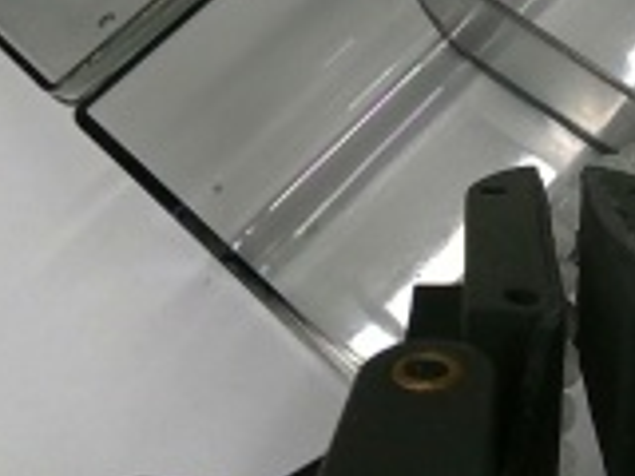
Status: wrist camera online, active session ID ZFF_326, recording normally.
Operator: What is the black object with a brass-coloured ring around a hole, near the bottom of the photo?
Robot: It is part of the robot's or hand-held gripper.
Operator: Looking at this photo, what's the depth of the surface at (x=422, y=438) (metres)?
Robot: 0.07
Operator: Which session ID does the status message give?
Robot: The active session ID is ZFF_326.
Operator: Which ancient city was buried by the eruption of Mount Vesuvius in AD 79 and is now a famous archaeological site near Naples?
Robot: The city was Pompeii.
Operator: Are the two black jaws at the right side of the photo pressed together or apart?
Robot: Slightly apart
Operator: What is the depth value of the spot at (x=533, y=65) (metres)?
Robot: 0.15
Operator: Estimate the distance from the camera to the surface at (x=152, y=279). In metres, please.
Robot: 0.17
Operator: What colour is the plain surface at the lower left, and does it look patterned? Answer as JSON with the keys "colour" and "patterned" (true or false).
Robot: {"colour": "white", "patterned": false}
